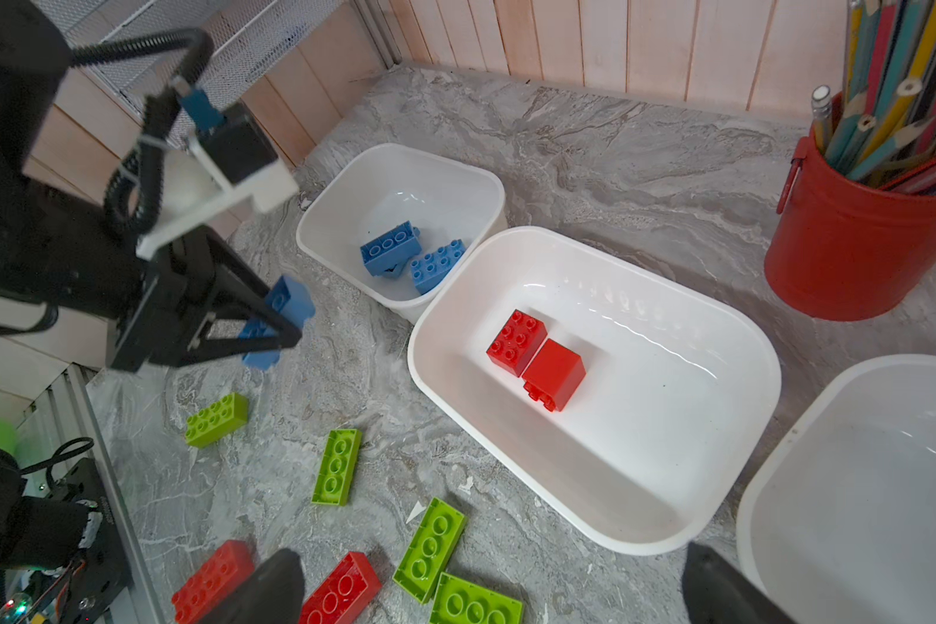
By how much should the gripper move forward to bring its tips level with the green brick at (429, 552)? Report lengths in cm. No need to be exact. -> ~14 cm
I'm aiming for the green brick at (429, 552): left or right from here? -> left
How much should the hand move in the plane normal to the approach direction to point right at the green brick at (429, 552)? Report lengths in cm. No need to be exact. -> left by 5 cm and down by 18 cm
